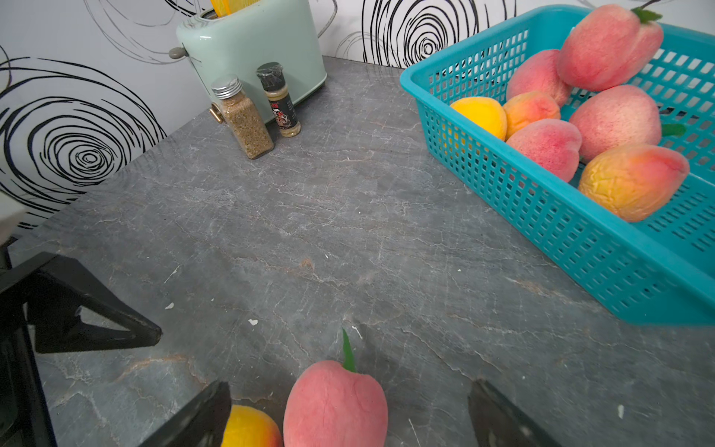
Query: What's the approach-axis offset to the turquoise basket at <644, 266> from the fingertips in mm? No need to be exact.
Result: 76 mm
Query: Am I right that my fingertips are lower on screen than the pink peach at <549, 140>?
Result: Yes
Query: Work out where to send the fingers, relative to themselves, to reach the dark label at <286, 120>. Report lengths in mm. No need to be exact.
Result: Left 115 mm, up 42 mm, forward 404 mm
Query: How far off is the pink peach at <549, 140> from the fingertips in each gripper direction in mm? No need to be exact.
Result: Right 195 mm, up 46 mm, forward 192 mm
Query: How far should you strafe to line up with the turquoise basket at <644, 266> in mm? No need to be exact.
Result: Right 197 mm
